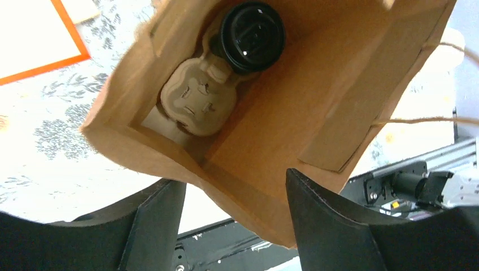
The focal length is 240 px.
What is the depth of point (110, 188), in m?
0.38
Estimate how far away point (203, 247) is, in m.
0.44
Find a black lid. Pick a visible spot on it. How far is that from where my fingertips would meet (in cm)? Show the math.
Where the fingertips would meet: pixel (237, 168), depth ≈ 14.9 cm
Black lid: pixel (252, 32), depth ≈ 30.4 cm
Forward = object depth − fingertip depth = 30.4 − 14.9 = 15.5 cm
Right of the fingertips ≈ 1.7 cm
Down from the fingertips ≈ -15.1 cm
Distance = √(forward² + right² + down²) = √(15.5² + 1.7² + (-15.1)²) = 21.7 cm
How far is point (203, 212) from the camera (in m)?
0.43
